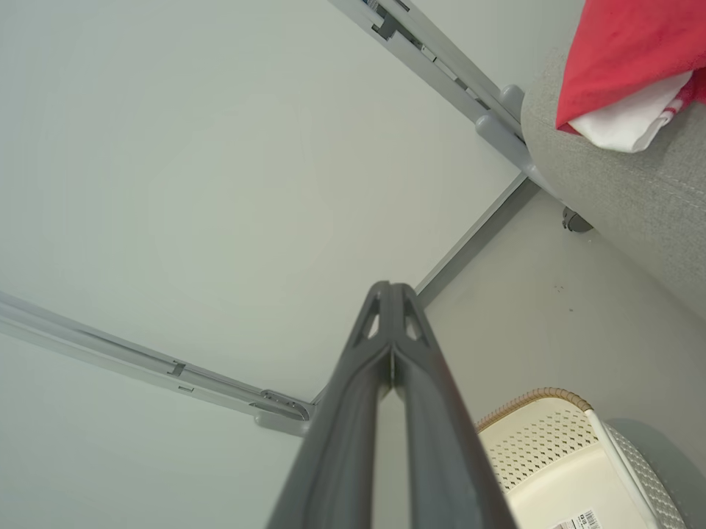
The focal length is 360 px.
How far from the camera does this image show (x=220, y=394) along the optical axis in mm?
1000

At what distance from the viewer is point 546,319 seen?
0.625 metres

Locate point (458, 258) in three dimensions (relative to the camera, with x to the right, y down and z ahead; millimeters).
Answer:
(282, -15, 948)

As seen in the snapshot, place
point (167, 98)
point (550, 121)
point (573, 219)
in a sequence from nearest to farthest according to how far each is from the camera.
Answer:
point (550, 121) < point (573, 219) < point (167, 98)

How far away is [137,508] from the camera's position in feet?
2.417

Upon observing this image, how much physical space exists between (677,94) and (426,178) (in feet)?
1.908

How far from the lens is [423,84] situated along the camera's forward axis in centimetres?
67.6

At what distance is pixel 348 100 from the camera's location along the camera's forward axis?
692mm

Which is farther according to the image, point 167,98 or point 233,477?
point 233,477

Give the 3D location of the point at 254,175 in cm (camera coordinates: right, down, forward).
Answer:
(-20.7, -18.5, 77.1)

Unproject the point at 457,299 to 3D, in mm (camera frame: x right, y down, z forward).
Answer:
(259, 88, 877)

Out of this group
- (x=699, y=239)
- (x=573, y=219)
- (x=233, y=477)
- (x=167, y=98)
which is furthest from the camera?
(x=233, y=477)

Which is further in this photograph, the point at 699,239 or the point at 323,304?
the point at 323,304

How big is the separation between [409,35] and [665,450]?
0.731 meters

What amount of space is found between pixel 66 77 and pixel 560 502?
105.7cm

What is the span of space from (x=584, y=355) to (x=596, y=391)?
60 mm

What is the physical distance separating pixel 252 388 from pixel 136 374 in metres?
0.319

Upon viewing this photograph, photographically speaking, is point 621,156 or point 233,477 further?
point 233,477

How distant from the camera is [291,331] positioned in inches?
39.46

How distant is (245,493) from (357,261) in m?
0.610

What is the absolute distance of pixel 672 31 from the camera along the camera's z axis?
174mm

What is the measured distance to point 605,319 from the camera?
531 mm

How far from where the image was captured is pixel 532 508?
0.491m
